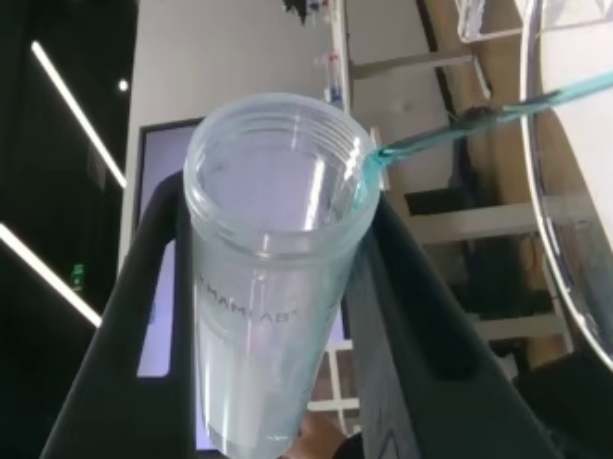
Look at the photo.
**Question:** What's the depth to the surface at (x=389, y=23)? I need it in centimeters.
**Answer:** 432.9

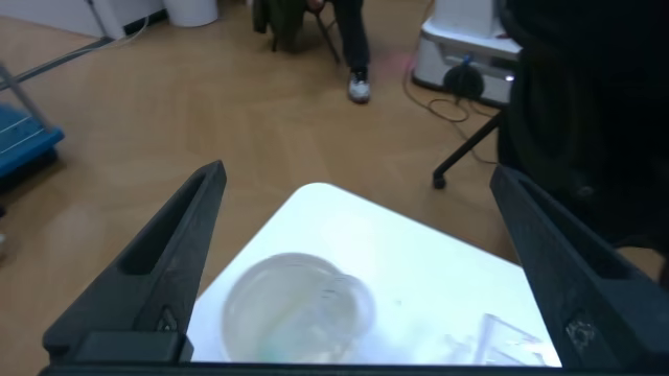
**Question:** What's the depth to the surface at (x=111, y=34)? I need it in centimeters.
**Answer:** 226.6

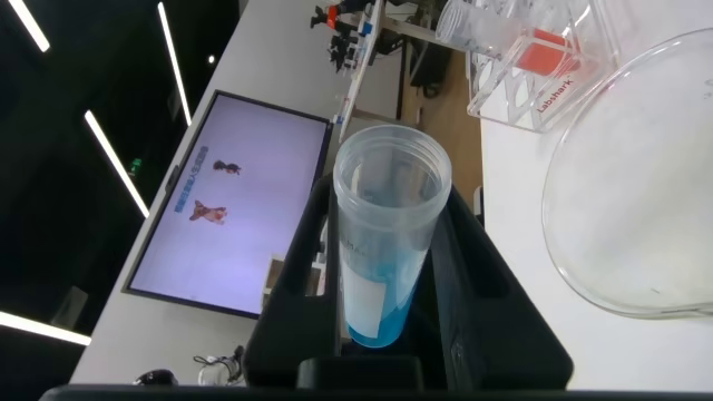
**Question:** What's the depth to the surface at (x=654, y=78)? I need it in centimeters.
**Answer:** 22.1

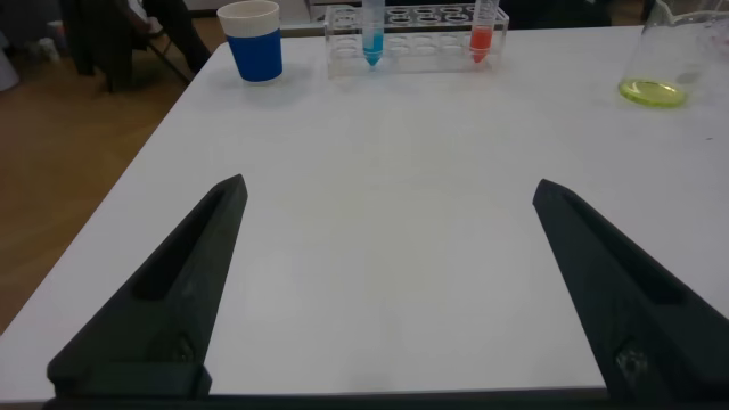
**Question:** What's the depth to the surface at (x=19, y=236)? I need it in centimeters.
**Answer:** 132.0

